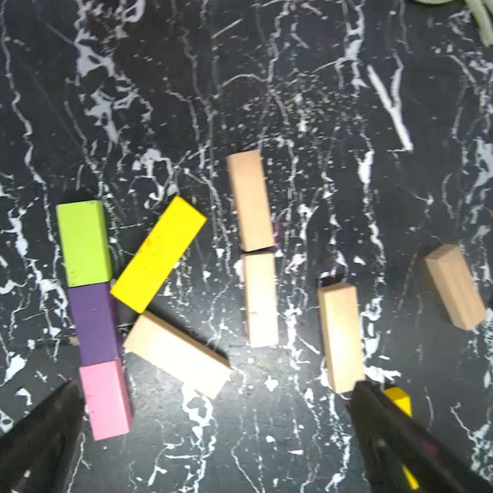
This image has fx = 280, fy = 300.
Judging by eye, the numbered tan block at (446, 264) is 25.2 centimeters from the camera.
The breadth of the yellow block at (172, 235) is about 3.0 centimeters.
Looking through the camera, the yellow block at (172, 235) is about 22.1 centimeters away.
